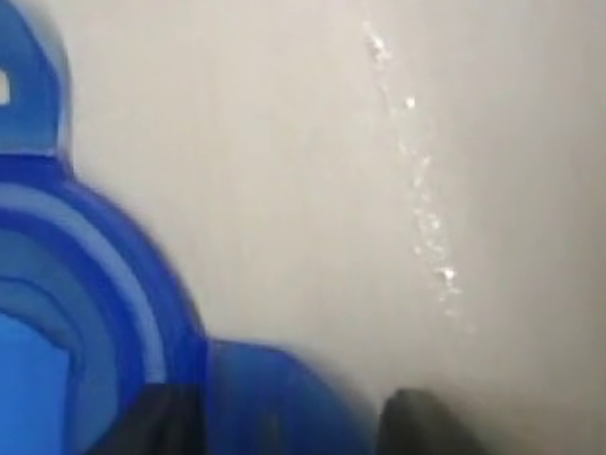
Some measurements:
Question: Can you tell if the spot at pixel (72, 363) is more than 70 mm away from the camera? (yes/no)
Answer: yes

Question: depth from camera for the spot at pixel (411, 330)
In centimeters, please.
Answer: 12.2 cm

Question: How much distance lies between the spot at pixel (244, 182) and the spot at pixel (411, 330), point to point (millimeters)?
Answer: 30 mm

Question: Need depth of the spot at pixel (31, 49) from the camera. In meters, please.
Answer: 0.137 m

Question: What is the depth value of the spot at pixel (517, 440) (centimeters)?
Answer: 11.8 cm

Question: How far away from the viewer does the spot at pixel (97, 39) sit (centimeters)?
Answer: 13.4 cm

